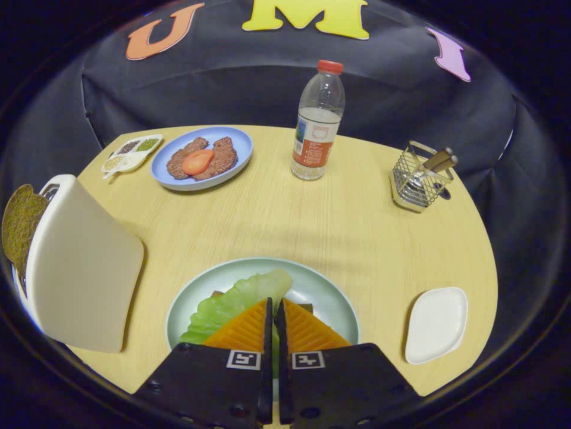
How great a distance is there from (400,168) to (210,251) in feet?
1.181

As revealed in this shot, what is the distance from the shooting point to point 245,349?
6.9 cm

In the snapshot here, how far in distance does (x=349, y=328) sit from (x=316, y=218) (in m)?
0.180

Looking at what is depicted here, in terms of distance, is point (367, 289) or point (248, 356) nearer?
point (248, 356)

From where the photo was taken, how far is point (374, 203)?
31.3 cm

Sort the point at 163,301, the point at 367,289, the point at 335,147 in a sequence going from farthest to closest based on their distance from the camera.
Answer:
the point at 335,147 → the point at 367,289 → the point at 163,301

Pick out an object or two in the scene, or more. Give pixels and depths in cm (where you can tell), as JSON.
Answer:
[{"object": "bottle", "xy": [317, 122], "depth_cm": 23.1}, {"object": "seasoning dish", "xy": [131, 154], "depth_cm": 32.5}, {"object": "round wooden table", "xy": [309, 226], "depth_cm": 27.1}, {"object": "white tray", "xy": [436, 325]}, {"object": "cutlery basket", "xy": [419, 179], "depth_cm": 27.4}, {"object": "toaster", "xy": [83, 268]}]

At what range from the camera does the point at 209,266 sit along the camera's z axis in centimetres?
21.5

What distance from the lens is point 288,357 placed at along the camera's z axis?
62mm

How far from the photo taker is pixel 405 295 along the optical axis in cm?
20.3

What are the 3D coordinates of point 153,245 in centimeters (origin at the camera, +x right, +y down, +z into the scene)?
(-18.6, 4.9, 22.0)

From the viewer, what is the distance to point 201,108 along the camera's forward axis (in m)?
0.486

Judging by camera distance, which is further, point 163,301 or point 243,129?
point 243,129

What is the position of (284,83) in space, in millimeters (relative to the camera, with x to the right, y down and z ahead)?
(0, -437, 427)

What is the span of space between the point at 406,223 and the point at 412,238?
3.6cm

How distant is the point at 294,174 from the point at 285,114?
1.075 ft

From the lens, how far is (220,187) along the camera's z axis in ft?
1.010

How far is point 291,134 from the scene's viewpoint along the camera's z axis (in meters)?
0.437
